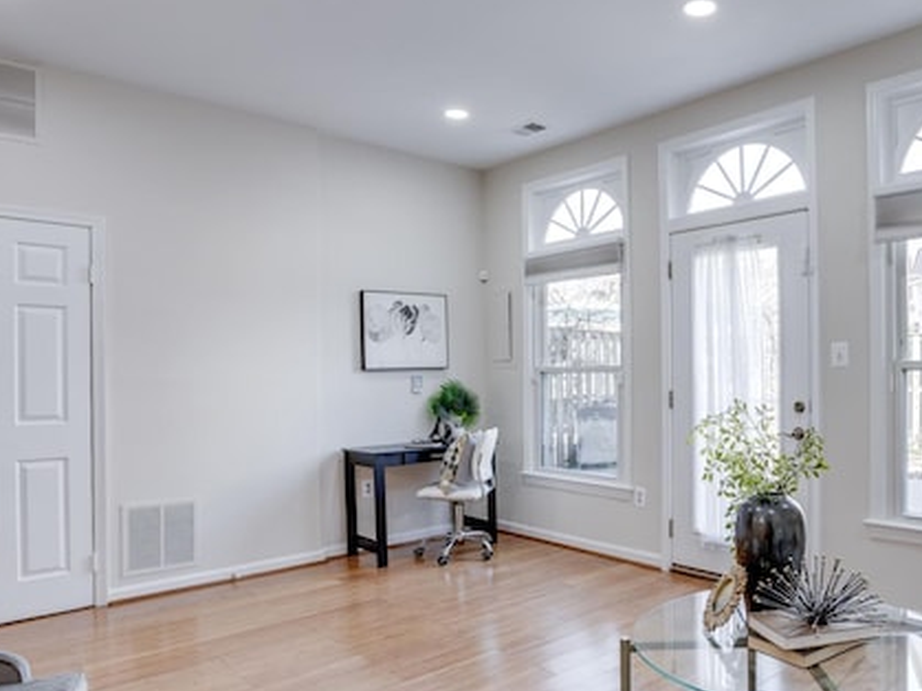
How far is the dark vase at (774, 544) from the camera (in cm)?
202.5
